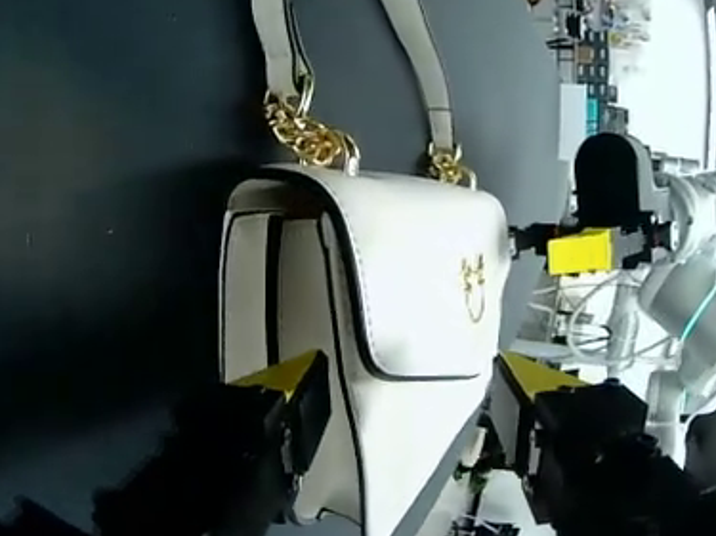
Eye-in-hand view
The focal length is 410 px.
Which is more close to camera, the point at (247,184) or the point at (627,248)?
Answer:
point at (247,184)
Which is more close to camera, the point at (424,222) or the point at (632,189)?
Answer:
point at (424,222)
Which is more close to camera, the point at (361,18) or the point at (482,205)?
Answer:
point at (361,18)
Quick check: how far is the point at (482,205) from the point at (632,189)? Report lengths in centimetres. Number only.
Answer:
16.7
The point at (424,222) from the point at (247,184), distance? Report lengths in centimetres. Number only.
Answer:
6.6
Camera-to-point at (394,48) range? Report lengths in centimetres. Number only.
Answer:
20.5
